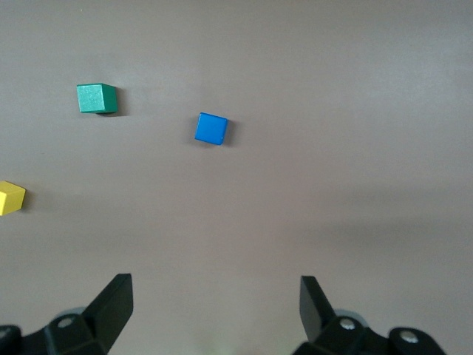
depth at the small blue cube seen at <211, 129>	20.1 in
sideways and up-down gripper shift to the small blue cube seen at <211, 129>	1.4 in left, 4.2 in up
